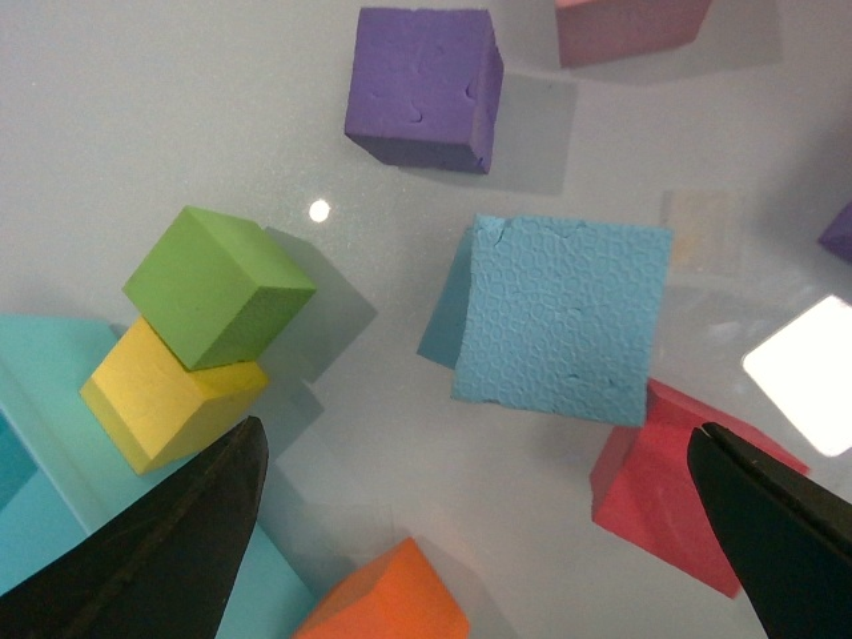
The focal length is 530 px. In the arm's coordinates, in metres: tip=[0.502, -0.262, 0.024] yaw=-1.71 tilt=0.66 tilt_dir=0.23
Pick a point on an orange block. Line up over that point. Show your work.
Orange block: at (394, 598)
Spot straight below the gripper: (511, 413)
Error right in the picture ≈ -0.062 m
Error up in the picture ≈ -0.093 m
Picture right, in the arm's axes = (cos(yaw), sin(yaw)) = (cos(-1.71), sin(-1.71)) = (-0.139, -0.990)
Picture up, in the arm's axes = (-sin(yaw), cos(yaw)) = (0.990, -0.139)
Move = error right · picture right + error up · picture up = -0.062 · (-0.139, -0.990) + (-0.093) · (0.990, -0.139) = (-0.083, 0.074) m
Goal = tip + move = (0.502, -0.262) + (-0.083, 0.074) = (0.419, -0.188) m
Length of the move = √((-0.083)² + 0.074²) = 0.111 m
Lined up to begin with (within 0.02 m)? 0.111 ≥ 0.02, so no
